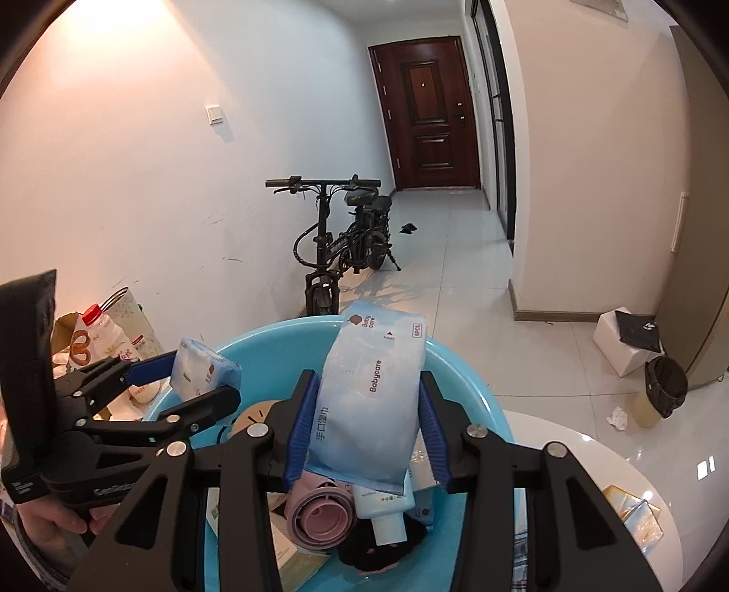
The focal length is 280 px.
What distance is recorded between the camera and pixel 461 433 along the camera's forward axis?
0.075 metres

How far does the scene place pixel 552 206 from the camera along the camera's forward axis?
951 mm

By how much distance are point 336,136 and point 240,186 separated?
1.226 metres

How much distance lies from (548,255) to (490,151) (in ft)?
6.598

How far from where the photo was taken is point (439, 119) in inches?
115.17

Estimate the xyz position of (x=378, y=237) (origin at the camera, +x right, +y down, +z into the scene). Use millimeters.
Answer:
(94, -436, 1761)

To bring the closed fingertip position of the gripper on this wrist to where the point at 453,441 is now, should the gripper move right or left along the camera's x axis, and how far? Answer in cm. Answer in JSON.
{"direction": "right", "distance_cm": 2.5}

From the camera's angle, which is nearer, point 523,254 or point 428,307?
point 523,254

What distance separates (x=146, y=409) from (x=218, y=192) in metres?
0.967

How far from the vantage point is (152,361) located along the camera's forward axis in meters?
0.165

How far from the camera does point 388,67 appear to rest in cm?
261.5

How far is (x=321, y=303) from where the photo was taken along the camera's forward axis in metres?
1.252

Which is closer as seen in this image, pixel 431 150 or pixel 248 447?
pixel 248 447

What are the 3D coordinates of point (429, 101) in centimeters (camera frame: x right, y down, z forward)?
(83.5, -259.0, 280.1)

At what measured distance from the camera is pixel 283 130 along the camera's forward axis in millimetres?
1349

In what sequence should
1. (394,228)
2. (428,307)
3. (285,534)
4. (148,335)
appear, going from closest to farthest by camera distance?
(285,534), (148,335), (428,307), (394,228)

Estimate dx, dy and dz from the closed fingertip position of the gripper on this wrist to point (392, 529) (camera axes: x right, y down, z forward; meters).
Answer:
(0.019, 0.117, 0.016)

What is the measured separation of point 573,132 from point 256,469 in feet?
4.306

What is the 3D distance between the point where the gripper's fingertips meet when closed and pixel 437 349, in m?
0.106

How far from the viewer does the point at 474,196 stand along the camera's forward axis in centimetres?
310.8

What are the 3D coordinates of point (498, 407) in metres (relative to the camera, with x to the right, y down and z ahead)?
(0.090, 0.068, 0.162)

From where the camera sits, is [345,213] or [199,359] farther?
[345,213]

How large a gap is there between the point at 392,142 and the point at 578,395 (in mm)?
3571

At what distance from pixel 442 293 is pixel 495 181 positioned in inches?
65.78

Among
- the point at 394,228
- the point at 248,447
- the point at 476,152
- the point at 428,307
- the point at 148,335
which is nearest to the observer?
the point at 248,447

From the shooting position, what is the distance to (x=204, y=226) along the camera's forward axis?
976 mm

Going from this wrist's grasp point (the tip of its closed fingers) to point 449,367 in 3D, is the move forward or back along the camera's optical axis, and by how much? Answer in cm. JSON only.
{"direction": "forward", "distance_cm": 7.3}
